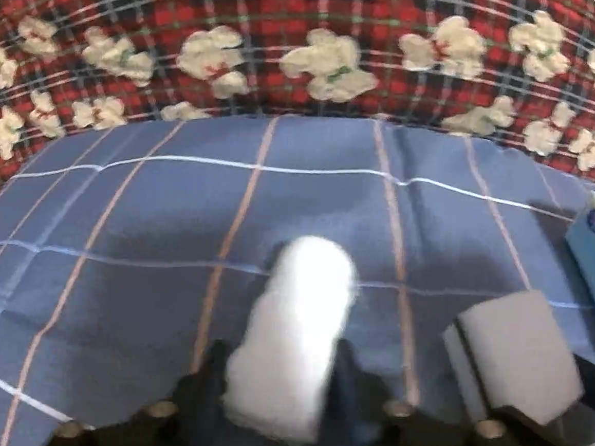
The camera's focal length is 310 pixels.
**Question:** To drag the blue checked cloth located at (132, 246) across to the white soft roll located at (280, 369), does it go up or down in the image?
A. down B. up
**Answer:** A. down

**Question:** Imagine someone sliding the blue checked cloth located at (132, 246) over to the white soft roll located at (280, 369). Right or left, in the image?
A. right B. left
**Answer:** A. right

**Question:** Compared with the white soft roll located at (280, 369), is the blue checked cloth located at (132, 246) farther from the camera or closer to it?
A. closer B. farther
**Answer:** B. farther

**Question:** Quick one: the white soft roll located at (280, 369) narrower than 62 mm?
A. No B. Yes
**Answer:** B. Yes

